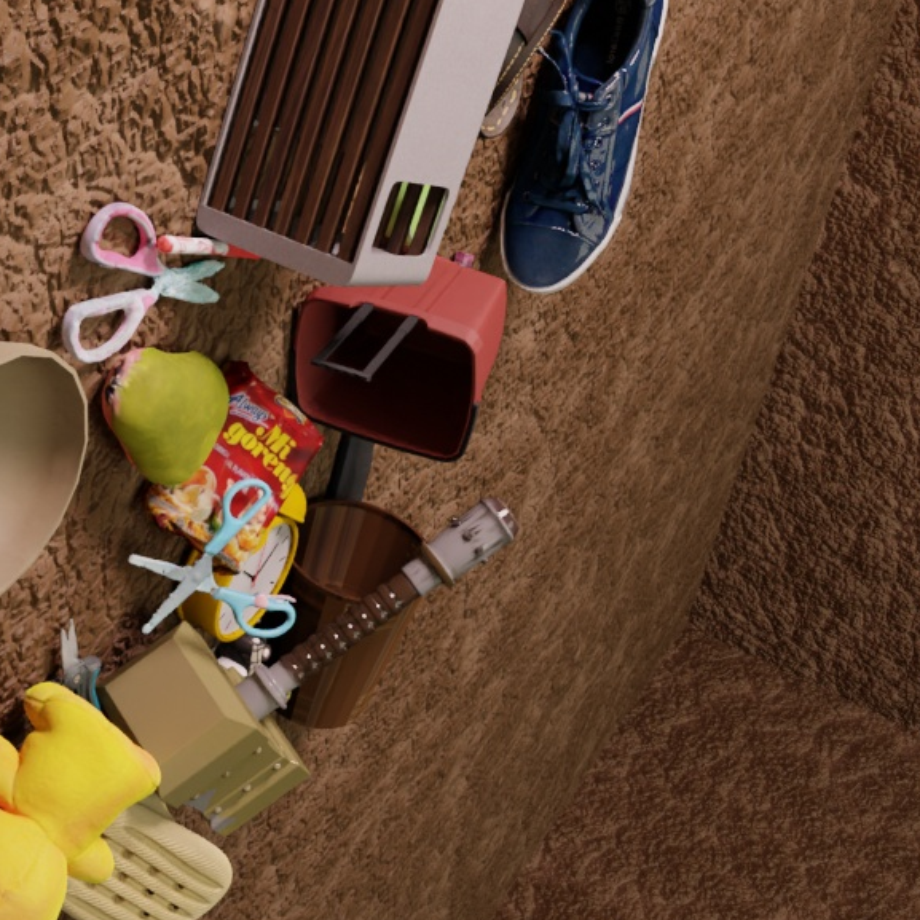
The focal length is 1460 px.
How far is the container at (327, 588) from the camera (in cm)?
126.7
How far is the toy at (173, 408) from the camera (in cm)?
92.5
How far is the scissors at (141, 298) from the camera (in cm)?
89.5
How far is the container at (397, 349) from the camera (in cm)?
108.1
